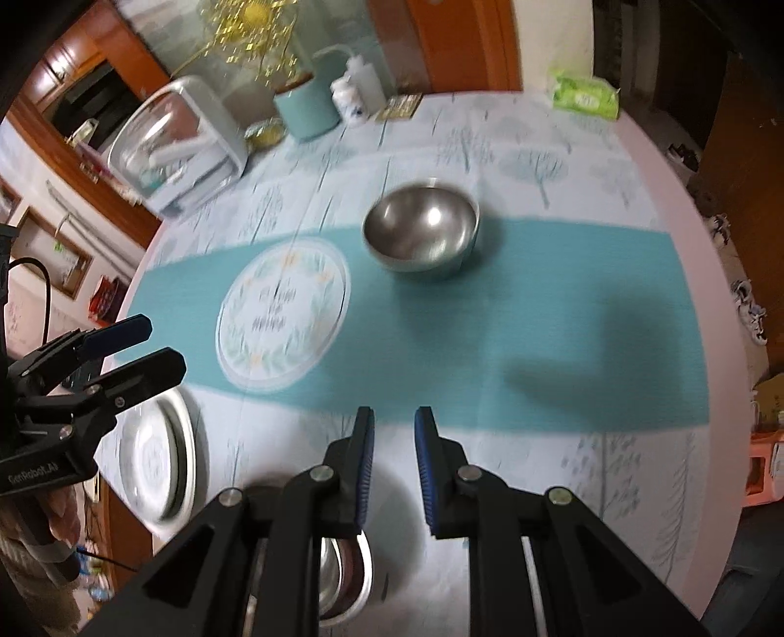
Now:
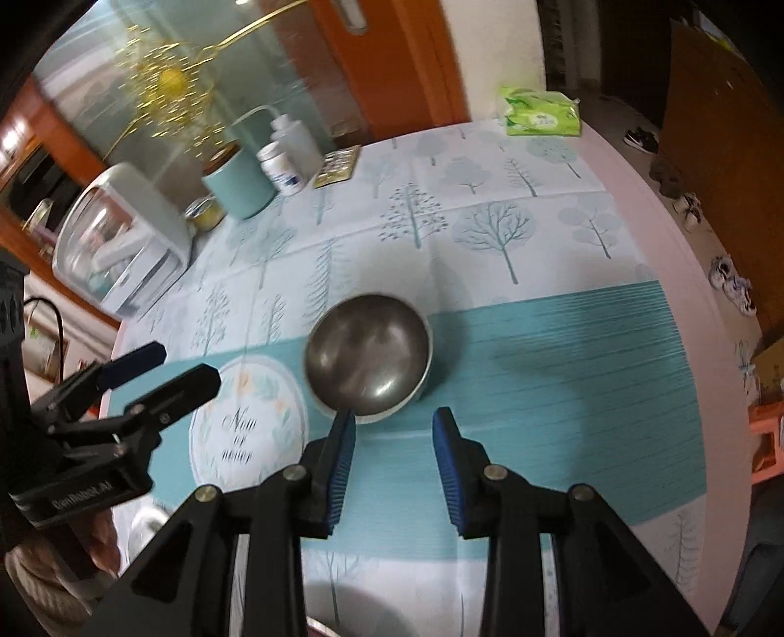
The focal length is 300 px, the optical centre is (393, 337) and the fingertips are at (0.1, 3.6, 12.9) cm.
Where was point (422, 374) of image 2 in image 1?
[466, 247]
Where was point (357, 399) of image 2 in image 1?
[409, 255]
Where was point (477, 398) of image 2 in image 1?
[504, 284]
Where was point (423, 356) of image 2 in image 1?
[470, 234]
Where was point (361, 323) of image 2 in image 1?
[421, 202]
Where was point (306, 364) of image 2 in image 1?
[365, 226]
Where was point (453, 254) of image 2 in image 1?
[497, 179]
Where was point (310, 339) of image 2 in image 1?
[371, 210]
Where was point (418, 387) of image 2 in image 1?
[461, 258]
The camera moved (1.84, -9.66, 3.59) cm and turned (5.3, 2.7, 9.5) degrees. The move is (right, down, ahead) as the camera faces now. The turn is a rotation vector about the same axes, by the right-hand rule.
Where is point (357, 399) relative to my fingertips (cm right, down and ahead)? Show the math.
In image 1: (409, 255)
Lens distortion: small
With the camera's turn undone = (409, 255) rotated by (-5.3, -2.7, -9.5) degrees = (384, 284)
Shift in y = 284 - 399 = -115 px
Pixels from centre = 284 - 337 = -53 px
Depth = (focal length · move down - pixels from centre · move ahead) / shift = (300 · (-9.66) - (-53) · 3.59) / (-115) = (-2898 - (-190.27)) / (-115) = -2707.73 / (-115) = 23.5 cm
Right of the camera = (x - centre x) · depth / focal length = (357 - 393) · 23.5 / 300 = -2.8 cm
Down from the camera = (y - centre y) · depth / focal length = (399 - 337) · 23.5 / 300 = 4.9 cm
Offset = (right, down, depth) - fingertips = (-2.8, 4.9, 23.5) - (0.1, 3.6, 12.9) = (-2.9, 1.3, 10.6) cm
Is that point where the fingertips would close? no
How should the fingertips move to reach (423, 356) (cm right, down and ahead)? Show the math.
In image 1: (470, 234)
Lens distortion: too large to triangulate
Depth by eye ≈ 22.2 cm
Right of the camera = (x - centre x) · depth / focal length = (423 - 393) · 22.2 / 300 = 2.2 cm
Down from the camera = (y - centre y) · depth / focal length = (356 - 337) · 22.2 / 300 = 1.4 cm
Offset = (right, down, depth) - fingertips = (2.2, 1.4, 22.2) - (0.1, 3.6, 12.9) = (2.1, -2.2, 9.3) cm
Is that point where the fingertips would close? no
